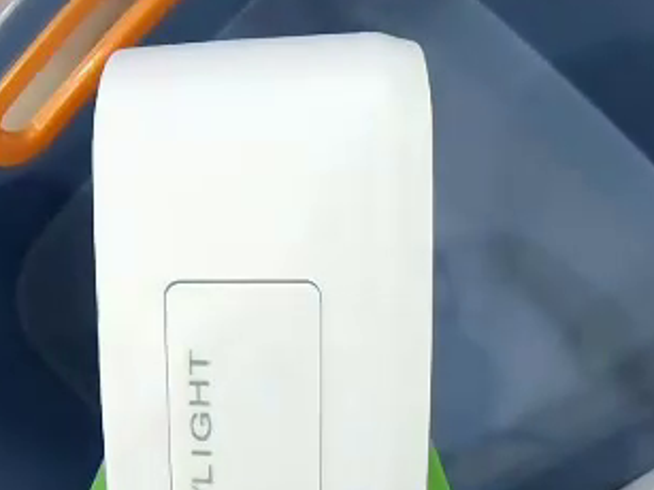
What depth does the camera see point (224, 192) at, in cm? Return JSON. Answer: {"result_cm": 9.9}
Answer this for the image: point (520, 192) closer to the camera than the held clock seen at (256, 373)? Return JSON. Answer: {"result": false}
How far do you reckon point (224, 192) is from the held clock seen at (256, 373), in cm? Return JSON. Answer: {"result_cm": 2.4}
Find the distance between point (88, 348) and the camera. Report lengths in cm. Return JSON. Answer: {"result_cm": 24.2}
Say the depth of point (1, 37). Report lengths in cm. Return JSON. Answer: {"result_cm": 16.2}
what's the real distance point (520, 192) to point (88, 348)
Report lengths in cm. Return JSON. Answer: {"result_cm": 14.6}
depth of point (224, 15)
Report lengths in cm. Return JSON. Answer: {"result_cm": 23.5}
At what distance from the camera does point (642, 301) appear, in cm? Return JSON. Answer: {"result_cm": 23.2}
